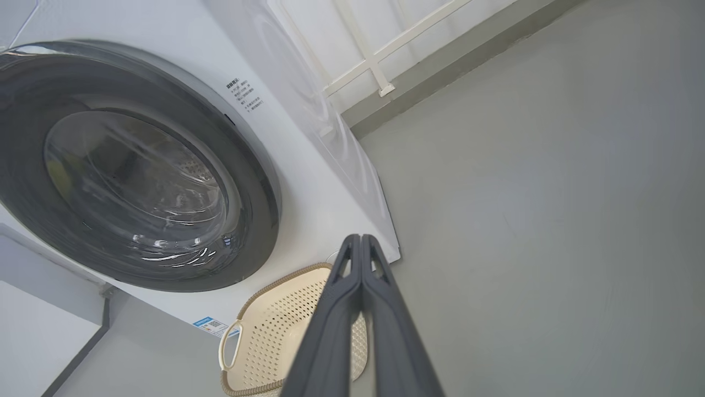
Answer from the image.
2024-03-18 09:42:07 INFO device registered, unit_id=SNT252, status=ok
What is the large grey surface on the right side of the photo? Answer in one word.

Floor

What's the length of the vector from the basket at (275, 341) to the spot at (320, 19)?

Roughly 107.3 centimeters.

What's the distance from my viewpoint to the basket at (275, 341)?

Roughly 62.2 centimeters.

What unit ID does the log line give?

The unit ID in the log line is SNT252.

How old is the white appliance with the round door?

The photo can't show how old the appliance is.

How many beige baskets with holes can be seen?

There is one beige basket with holes.

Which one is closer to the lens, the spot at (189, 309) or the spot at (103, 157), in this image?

The spot at (103, 157).

